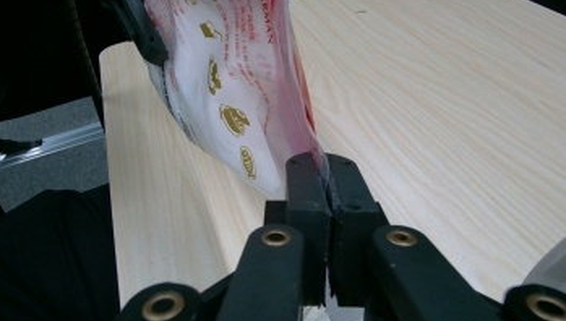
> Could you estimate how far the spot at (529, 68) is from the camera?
39.4 cm
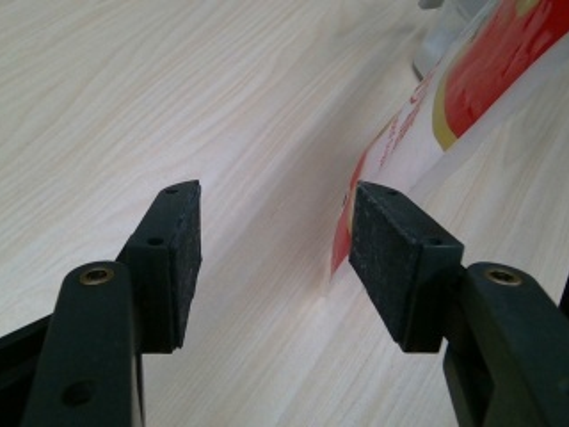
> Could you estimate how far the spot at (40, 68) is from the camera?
28.6 cm
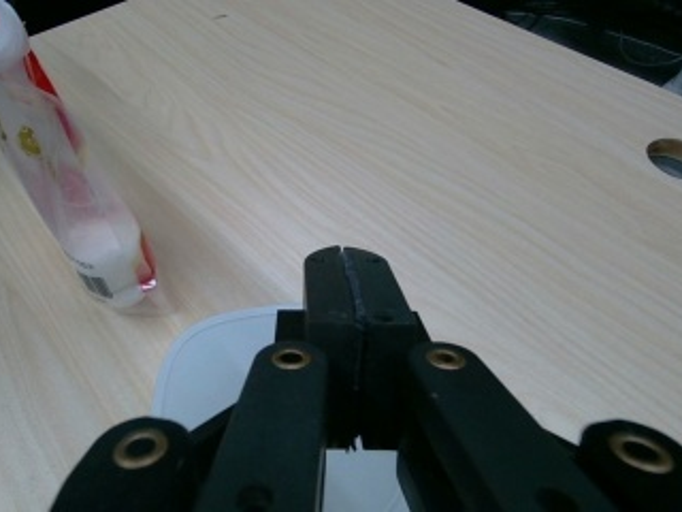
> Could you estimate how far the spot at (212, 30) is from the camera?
48.2 cm
